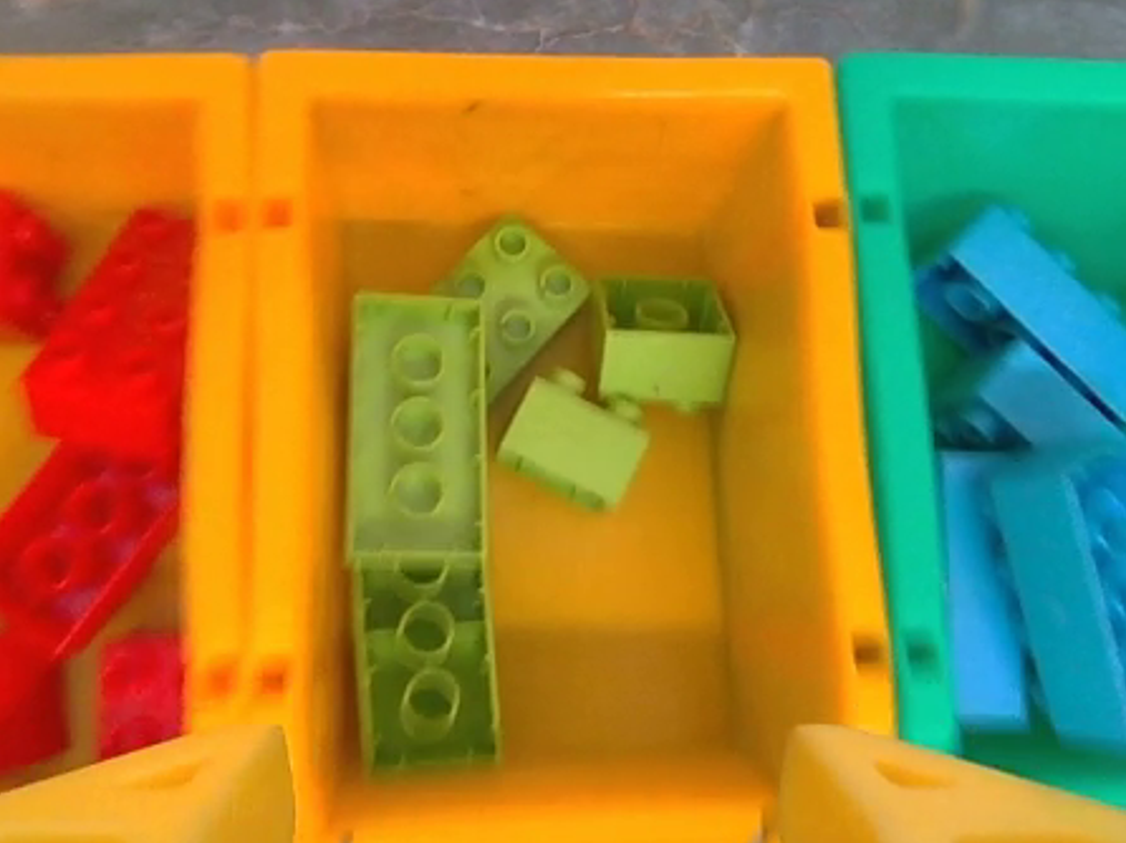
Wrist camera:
### Hey, how wide's the lime green brick at (667, 336)? Tell me briefly.
Roughly 1.3 in.

### The light blue lego at (998, 286) and the lime green brick at (667, 336): distance? Tell me briefly.
I'd say 3.4 in.

### what depth is the lime-filled orange bin at (677, 627) at
Tell me briefly.
I'd estimate 10.3 in.

